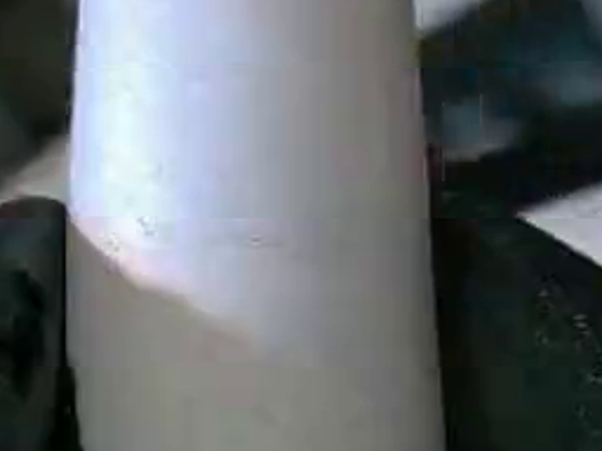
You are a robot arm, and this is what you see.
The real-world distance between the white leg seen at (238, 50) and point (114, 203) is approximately 19 mm.
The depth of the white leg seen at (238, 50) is 88 mm.
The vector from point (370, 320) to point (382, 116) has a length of 21 mm.
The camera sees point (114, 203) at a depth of 87 mm.
